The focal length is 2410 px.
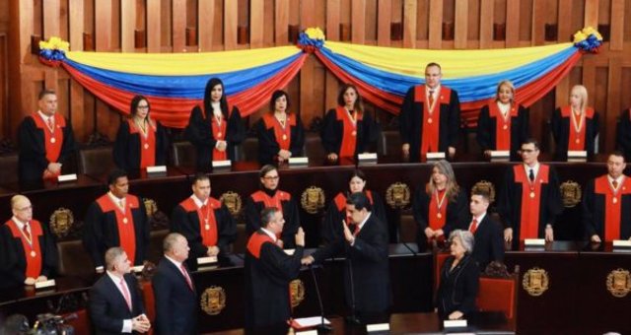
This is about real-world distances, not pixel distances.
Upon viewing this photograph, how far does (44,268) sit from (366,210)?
2266 millimetres

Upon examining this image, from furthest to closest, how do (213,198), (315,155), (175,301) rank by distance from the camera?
1. (315,155)
2. (213,198)
3. (175,301)

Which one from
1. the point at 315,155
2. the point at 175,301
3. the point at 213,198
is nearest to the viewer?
the point at 175,301

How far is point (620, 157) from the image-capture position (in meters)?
18.1

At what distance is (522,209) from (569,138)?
1.95 m

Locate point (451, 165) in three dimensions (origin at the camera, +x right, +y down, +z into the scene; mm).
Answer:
(1065, -19, 18947)

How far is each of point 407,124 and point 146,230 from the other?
379 cm

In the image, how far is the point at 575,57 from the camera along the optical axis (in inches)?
861

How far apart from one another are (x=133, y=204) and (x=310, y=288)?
142 centimetres

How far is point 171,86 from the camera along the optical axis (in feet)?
67.4

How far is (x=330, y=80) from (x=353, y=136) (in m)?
2.01

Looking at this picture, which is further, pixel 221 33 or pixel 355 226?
pixel 221 33

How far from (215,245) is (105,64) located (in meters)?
3.21

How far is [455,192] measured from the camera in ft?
58.2

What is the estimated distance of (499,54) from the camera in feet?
72.1

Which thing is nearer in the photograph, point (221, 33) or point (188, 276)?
point (188, 276)

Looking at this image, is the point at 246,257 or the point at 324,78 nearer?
the point at 246,257

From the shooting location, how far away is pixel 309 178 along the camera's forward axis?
18.8 meters

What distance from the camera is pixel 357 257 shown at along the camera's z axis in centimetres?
1621

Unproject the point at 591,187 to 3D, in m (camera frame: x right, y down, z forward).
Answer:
(2.11, 0.15, 18.48)

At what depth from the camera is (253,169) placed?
61.0ft

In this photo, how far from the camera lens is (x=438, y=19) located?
21.9 m

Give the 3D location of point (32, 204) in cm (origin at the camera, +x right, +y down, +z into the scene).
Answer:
(-203, 26, 1727)
